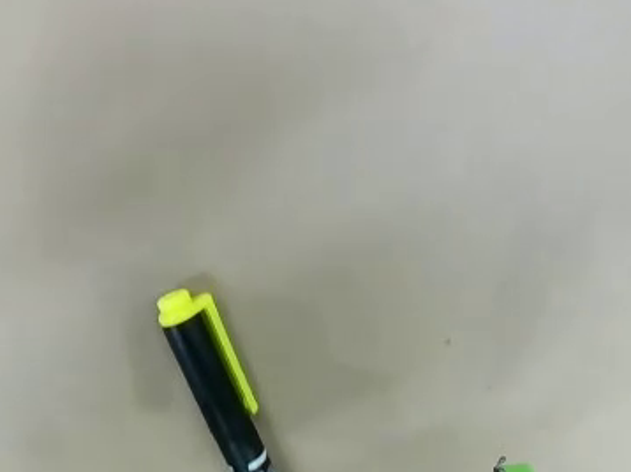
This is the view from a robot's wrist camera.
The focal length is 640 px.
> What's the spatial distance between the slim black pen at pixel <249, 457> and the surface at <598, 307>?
102 millimetres.
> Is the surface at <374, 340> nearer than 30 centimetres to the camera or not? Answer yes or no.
Yes.
